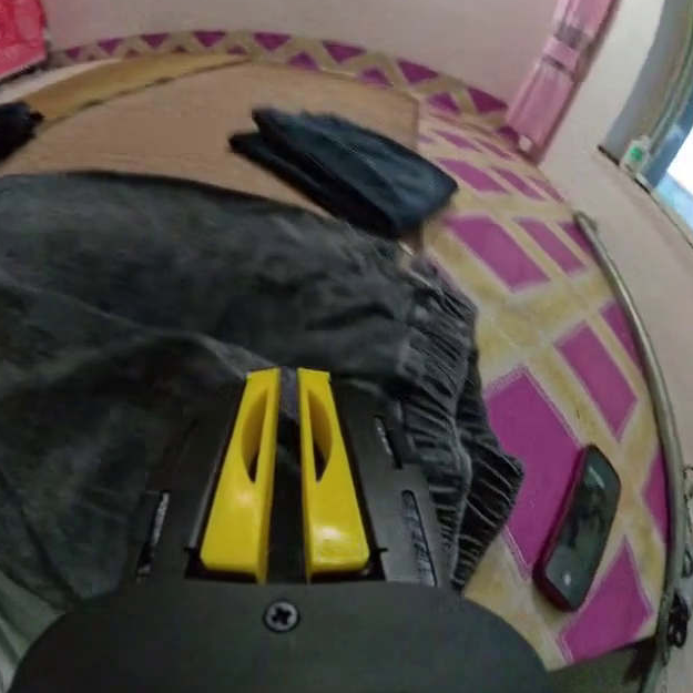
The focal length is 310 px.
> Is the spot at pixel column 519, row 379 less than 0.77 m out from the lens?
yes
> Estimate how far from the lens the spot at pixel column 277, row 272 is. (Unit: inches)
9.6 in
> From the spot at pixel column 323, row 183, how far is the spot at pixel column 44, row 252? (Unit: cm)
33.4 cm
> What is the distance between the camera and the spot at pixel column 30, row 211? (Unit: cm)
24.0 cm
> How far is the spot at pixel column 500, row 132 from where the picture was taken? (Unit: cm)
128.5 cm
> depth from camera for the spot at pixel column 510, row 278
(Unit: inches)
16.4 in
